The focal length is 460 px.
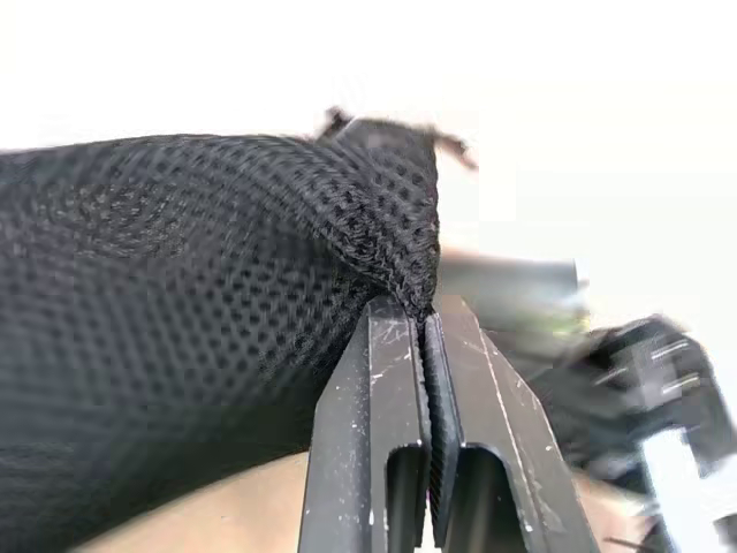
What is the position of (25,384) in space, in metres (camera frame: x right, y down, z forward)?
(-0.069, 0.021, 0.090)

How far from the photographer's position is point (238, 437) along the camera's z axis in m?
0.096

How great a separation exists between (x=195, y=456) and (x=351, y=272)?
2.10 inches

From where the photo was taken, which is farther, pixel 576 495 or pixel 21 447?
pixel 21 447

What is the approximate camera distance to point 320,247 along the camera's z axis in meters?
0.087

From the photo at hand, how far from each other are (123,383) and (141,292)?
0.061ft

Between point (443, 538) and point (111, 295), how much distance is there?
7.8cm

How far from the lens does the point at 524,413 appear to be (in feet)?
0.196

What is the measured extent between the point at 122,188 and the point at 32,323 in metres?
0.033

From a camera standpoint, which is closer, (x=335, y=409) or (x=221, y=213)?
(x=335, y=409)

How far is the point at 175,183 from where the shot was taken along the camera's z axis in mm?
96

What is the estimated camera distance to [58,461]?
0.301 feet

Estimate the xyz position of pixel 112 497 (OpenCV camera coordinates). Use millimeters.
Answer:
(-55, 47, 96)

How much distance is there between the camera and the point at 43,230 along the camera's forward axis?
0.095 metres

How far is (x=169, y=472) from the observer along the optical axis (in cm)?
9.7

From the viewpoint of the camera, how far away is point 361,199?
8.4cm

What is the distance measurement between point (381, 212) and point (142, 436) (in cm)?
6.7

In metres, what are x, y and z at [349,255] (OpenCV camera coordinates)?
(-0.004, -0.004, 0.084)

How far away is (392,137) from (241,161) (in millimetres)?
31

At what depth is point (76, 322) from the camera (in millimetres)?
92
